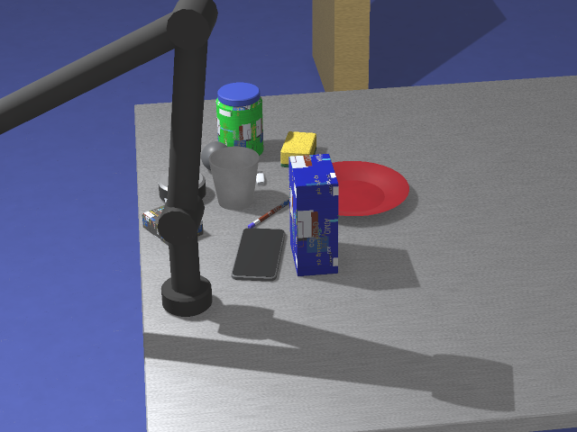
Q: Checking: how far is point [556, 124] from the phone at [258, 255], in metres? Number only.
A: 0.76
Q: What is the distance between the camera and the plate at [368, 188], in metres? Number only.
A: 2.28
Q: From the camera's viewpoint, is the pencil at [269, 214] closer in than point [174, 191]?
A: nope
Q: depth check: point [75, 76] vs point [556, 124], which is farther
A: point [556, 124]
